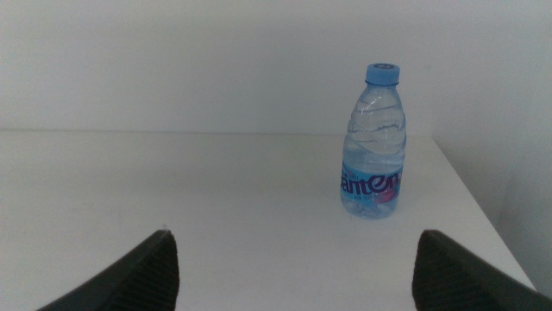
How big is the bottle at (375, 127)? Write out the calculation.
Physical size ≈ 17.0 cm
Edge pixels: (368, 218), (381, 63)
Size in pixels = √((381 - 368)² + (218 - 63)²) = 156 px
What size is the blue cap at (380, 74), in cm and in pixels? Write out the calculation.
Physical size ≈ 3.1 cm
Edge pixels: (366, 74), (398, 74)
Size in pixels = 398 - 366 = 32 px
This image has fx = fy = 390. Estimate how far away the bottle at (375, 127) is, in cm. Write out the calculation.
Depth = focal length × physical size / size in pixels = 390 × 17.0 / 156 = 42.5 cm
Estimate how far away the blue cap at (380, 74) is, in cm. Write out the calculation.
Depth = focal length × physical size / size in pixels = 390 × 3.1 / 32 = 37.8 cm
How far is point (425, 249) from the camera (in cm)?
11.0
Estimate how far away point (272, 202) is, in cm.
47.9
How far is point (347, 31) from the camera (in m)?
0.570
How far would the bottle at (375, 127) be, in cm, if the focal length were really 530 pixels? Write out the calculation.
Depth = focal length × physical size / size in pixels = 530 × 17.0 / 156 = 57.8 cm
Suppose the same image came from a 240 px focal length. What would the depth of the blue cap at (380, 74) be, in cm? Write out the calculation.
Depth = focal length × physical size / size in pixels = 240 × 3.1 / 32 = 23.2 cm
